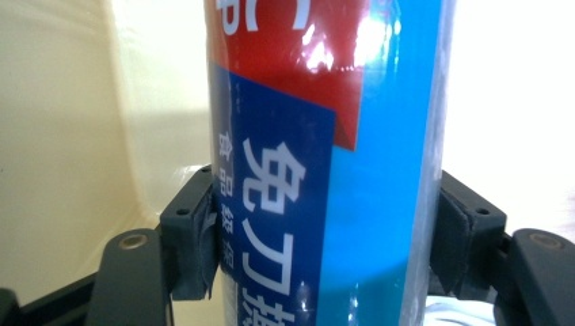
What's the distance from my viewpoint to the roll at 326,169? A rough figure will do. ~6 cm
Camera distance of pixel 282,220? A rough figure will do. ~6 cm
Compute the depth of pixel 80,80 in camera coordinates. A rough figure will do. ~17 cm
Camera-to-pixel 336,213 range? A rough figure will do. ~6 cm
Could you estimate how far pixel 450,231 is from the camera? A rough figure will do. ~7 cm
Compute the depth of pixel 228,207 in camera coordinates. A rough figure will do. ~7 cm
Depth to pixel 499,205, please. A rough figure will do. ~35 cm
